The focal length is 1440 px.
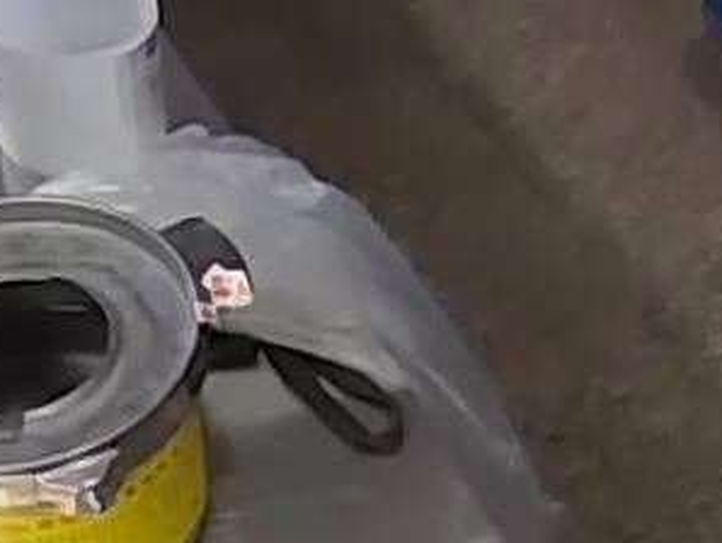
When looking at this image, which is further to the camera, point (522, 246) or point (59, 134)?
point (522, 246)

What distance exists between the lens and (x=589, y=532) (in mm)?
1445

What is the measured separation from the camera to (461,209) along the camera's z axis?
1791 mm

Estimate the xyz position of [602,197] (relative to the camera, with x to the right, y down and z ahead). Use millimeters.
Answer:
(297, -90, 1780)

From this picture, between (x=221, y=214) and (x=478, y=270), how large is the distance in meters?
1.04

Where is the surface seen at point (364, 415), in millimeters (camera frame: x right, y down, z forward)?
(2, 66, 661)

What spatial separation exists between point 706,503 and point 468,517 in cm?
89.8

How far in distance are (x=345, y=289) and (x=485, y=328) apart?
3.097ft

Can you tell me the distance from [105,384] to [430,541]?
0.16 m

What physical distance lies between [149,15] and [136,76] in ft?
0.12

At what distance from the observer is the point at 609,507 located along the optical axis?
57.81 inches

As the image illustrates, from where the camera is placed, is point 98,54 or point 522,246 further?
point 522,246

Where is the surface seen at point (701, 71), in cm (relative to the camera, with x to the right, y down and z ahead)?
(42.9, -25.0, 183.5)

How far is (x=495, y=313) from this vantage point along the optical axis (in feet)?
5.38

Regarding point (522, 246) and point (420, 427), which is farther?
point (522, 246)

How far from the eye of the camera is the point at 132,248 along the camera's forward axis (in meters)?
0.59

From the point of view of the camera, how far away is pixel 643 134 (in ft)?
6.06

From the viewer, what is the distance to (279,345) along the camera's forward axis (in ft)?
2.21

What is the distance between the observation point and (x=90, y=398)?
54.0 cm

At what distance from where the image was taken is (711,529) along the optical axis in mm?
1433

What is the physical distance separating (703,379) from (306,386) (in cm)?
98.1
